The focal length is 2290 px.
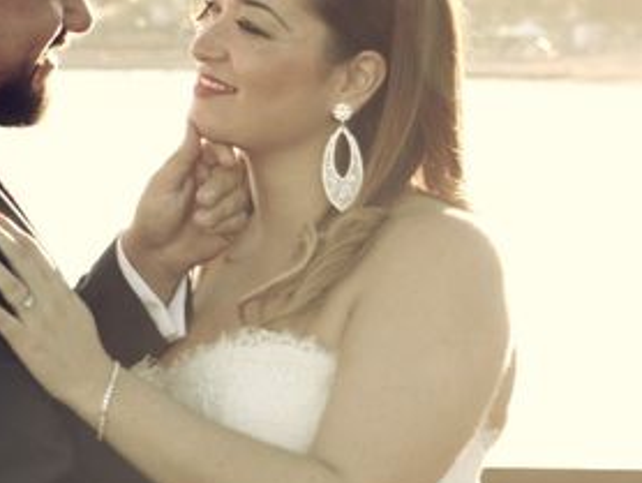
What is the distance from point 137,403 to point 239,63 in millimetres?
672

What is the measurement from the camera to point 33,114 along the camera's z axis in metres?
3.03

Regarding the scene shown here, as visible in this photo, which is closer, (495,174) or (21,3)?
(21,3)

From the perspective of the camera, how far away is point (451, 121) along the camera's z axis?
11.4 feet

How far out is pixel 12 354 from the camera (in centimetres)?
278

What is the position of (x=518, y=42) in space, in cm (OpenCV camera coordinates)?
(523, -526, 6106)

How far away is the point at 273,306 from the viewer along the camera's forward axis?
3406 millimetres

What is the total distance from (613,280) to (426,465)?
34.3 m

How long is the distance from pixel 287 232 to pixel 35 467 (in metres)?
0.93

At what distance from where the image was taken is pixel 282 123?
3.47 m

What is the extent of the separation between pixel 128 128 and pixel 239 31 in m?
67.9

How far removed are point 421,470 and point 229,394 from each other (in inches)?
14.4

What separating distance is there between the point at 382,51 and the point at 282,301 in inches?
16.2

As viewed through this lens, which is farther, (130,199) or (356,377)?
(130,199)

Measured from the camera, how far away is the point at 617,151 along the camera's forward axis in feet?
234

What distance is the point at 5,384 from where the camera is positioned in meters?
2.72

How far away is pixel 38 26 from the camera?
9.77 ft

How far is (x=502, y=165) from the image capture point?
6042cm

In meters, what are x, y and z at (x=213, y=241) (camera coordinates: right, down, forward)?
(-0.17, 0.00, 3.58)

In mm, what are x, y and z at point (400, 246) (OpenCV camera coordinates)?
(115, 7, 3301)

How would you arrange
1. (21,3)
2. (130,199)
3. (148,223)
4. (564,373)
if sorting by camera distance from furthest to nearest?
(130,199) > (564,373) > (148,223) > (21,3)

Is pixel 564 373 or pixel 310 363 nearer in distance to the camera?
pixel 310 363

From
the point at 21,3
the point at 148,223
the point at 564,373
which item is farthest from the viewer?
the point at 564,373
